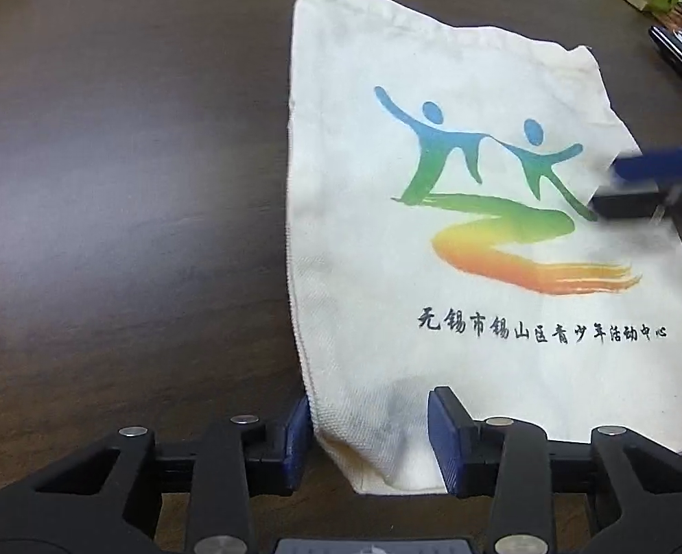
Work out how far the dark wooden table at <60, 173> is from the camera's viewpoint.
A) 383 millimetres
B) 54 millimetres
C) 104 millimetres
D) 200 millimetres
D
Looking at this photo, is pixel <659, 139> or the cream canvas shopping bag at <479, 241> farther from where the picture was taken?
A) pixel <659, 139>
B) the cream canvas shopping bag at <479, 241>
A
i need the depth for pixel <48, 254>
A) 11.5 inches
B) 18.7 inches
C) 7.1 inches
C
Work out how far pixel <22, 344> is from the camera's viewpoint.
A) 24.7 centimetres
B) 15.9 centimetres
B
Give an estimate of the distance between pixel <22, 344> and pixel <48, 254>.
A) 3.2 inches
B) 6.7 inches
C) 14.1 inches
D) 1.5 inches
D
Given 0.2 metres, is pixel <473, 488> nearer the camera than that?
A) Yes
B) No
A
